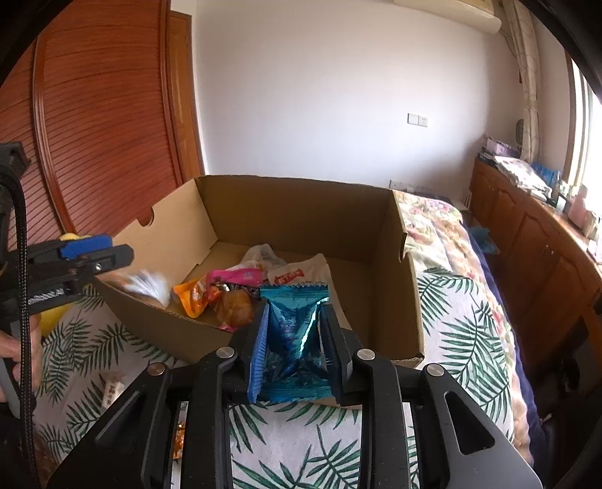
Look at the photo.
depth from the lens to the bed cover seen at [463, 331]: 22.9 centimeters
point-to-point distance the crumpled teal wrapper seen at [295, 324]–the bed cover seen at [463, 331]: 25.8 centimeters
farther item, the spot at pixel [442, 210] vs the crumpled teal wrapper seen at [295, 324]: the spot at pixel [442, 210]
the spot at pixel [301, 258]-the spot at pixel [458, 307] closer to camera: the spot at pixel [458, 307]
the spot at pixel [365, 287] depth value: 30.6 centimeters
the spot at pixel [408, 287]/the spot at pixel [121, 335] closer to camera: the spot at pixel [408, 287]
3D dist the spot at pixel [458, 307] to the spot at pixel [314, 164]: 181.7 centimeters
